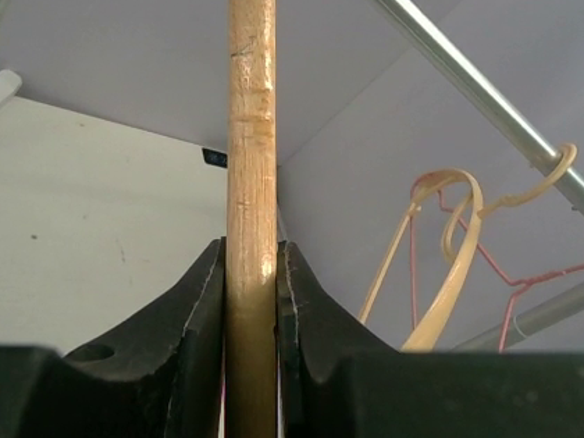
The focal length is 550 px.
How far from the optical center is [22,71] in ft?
2.308

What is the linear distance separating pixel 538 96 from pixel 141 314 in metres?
0.700

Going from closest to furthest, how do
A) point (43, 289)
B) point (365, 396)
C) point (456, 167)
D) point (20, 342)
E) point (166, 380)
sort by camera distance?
point (365, 396)
point (166, 380)
point (20, 342)
point (43, 289)
point (456, 167)

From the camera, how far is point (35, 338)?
0.580 m

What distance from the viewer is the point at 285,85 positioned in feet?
2.792

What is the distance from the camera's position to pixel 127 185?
2.525ft

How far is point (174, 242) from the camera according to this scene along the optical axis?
772mm

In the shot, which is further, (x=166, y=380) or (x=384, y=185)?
(x=384, y=185)

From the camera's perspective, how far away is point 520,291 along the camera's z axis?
667mm

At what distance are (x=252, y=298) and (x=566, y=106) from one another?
656 millimetres

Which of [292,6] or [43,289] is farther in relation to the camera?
[292,6]

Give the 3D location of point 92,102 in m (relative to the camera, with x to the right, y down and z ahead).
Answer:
(-0.292, -0.171, 0.778)

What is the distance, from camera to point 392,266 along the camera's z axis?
81.6 centimetres

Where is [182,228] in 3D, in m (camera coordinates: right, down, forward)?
(-0.160, 0.014, 0.795)

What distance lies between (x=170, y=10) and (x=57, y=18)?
13.9 cm

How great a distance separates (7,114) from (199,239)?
31.1 centimetres

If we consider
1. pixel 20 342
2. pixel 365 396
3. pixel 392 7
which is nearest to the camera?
pixel 365 396

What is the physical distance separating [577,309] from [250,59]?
44.6 centimetres

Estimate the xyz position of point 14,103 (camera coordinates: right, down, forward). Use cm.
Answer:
(-37.6, -15.6, 71.5)

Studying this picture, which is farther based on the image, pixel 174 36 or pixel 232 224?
pixel 174 36

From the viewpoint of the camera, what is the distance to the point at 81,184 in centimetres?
71.8

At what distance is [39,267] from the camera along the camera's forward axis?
622 millimetres

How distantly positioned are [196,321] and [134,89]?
753 mm
